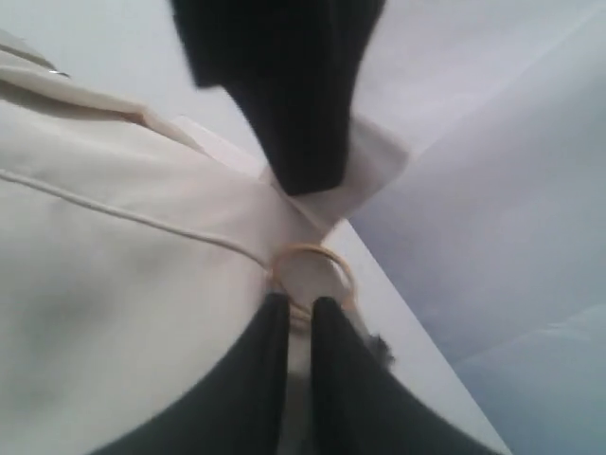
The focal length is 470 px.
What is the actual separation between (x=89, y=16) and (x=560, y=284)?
1.779 feet

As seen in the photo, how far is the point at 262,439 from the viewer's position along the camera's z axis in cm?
6.4

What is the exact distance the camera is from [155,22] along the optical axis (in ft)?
1.68

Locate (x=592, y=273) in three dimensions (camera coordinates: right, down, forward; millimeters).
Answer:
(291, 66, 473)

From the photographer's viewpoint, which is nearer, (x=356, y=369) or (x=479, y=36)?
(x=356, y=369)

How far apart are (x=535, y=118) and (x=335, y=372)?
455 millimetres

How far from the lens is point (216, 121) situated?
0.49 m

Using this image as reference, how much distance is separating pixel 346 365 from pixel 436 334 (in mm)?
550

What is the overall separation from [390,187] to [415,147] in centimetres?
5.9

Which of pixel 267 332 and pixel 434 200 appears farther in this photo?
pixel 434 200

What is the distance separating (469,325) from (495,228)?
0.13 metres

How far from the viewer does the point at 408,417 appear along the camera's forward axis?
6.9cm

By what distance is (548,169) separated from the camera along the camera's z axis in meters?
0.47

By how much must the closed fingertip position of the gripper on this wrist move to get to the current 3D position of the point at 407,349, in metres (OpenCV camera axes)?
(0.113, 0.118, 0.377)

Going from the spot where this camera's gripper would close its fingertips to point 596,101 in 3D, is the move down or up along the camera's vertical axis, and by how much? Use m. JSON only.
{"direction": "up", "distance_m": 0.128}

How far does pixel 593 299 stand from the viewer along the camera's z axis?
1.574ft

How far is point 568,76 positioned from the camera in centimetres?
43.6

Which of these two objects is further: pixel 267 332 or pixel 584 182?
pixel 584 182

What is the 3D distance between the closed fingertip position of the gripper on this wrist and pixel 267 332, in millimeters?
27

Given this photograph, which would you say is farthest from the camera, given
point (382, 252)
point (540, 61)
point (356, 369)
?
point (382, 252)

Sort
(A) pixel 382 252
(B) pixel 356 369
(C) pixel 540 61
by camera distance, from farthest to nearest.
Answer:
(A) pixel 382 252 → (C) pixel 540 61 → (B) pixel 356 369

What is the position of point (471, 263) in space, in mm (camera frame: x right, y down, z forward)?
(195, 65, 540)

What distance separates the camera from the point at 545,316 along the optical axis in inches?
20.11

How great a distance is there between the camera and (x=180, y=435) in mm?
61

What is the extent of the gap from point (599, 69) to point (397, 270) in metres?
0.31

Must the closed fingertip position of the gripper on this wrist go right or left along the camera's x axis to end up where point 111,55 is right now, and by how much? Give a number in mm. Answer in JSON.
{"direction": "left", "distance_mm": 177}

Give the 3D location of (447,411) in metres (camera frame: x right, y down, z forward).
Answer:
(0.151, 0.212, 0.488)
